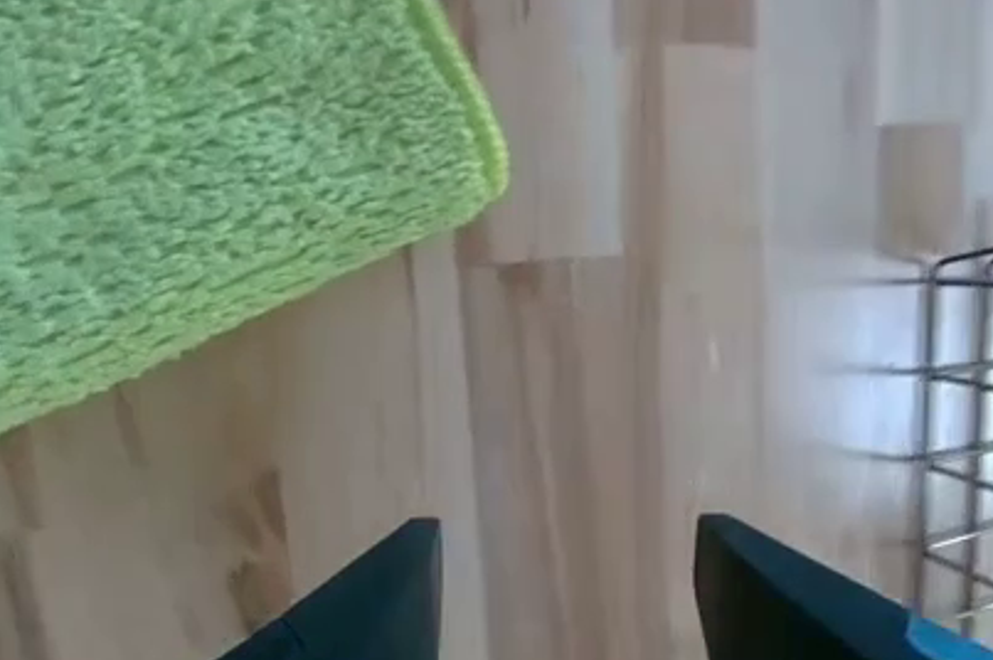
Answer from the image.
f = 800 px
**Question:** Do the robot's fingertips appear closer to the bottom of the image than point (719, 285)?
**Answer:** yes

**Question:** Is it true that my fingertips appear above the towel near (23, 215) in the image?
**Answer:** no

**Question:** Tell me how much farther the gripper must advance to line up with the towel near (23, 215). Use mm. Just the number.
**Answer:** 38

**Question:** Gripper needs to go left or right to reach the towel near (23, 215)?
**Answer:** left

